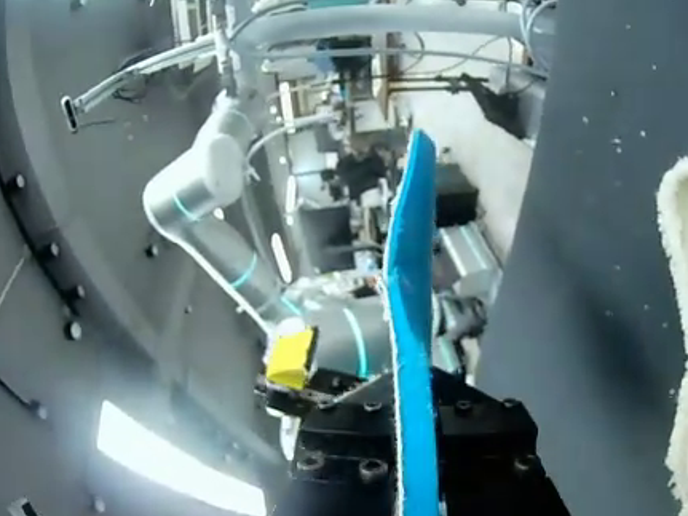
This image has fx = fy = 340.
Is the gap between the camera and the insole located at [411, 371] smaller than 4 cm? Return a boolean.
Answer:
False
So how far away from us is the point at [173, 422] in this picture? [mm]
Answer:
~2763 mm
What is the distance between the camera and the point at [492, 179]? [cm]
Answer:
~187.5 cm
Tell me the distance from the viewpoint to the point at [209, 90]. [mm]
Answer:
~4349 mm
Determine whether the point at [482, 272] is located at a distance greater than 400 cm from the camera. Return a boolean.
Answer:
False
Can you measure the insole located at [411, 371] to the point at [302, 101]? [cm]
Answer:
~532.7 cm
